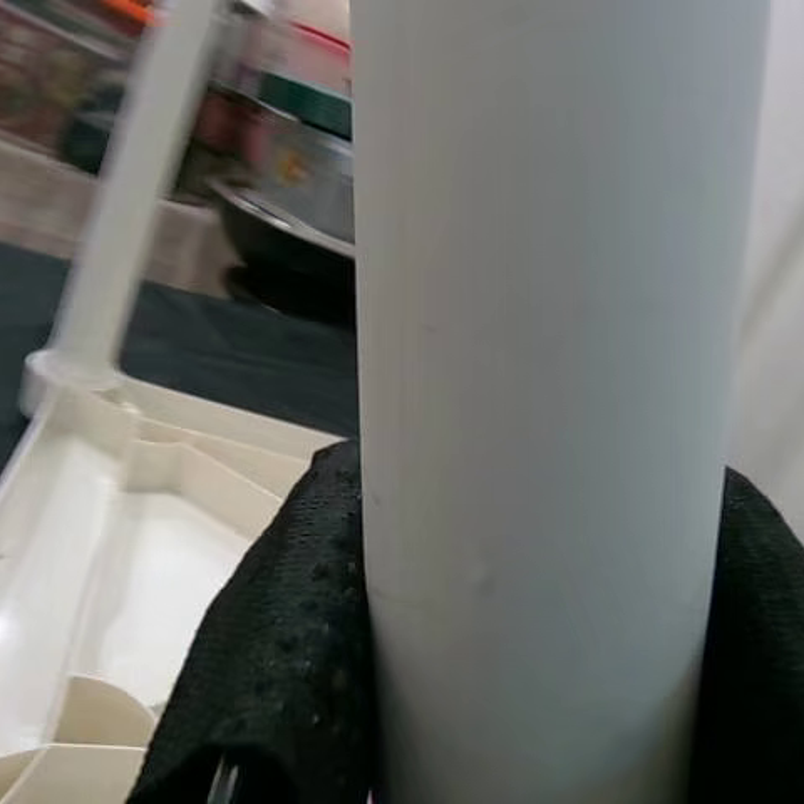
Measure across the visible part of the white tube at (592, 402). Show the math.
Real span ≈ 3.2 cm
Edges: (362, 402), (726, 402)
Span in pixels = 726 - 362 = 364 px
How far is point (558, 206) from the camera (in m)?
0.05
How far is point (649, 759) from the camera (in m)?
0.06
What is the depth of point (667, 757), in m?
0.06
